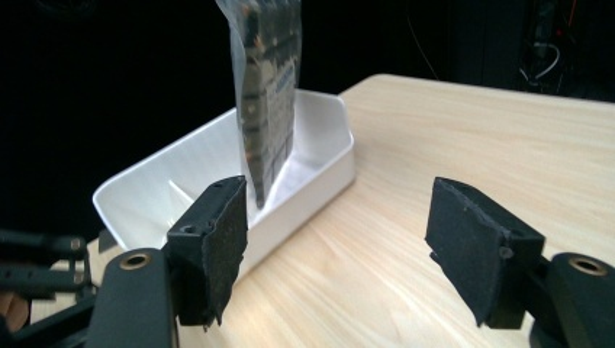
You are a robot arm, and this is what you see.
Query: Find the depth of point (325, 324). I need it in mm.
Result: 236 millimetres.
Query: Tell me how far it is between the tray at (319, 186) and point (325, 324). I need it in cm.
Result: 12.8 centimetres.
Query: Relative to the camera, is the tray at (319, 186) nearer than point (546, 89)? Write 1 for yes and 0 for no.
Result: 1
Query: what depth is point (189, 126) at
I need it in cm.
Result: 97.1 centimetres.
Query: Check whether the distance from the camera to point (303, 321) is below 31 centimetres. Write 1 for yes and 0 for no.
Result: 1
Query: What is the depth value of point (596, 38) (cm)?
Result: 124.9 centimetres.
